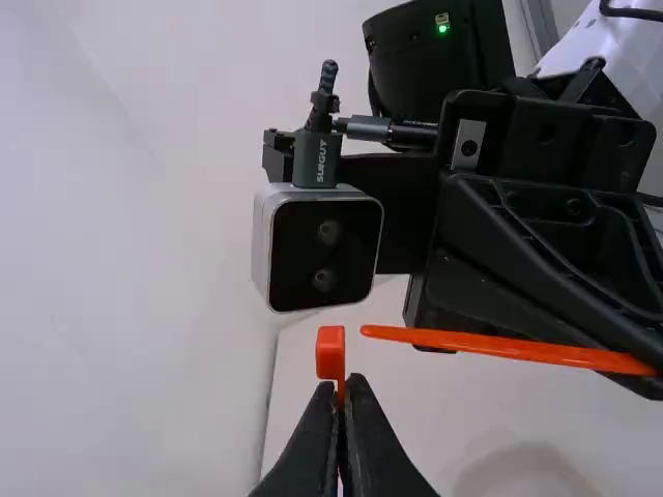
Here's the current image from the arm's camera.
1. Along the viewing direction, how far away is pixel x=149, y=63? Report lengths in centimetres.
78.7 cm
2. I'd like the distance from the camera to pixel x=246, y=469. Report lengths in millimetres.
637 mm
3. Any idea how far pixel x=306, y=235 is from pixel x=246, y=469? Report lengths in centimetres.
62.8 cm
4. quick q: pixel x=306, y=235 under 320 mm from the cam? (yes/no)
Yes
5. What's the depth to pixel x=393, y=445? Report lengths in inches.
2.5 in
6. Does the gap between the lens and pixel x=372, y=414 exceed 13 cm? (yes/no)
No
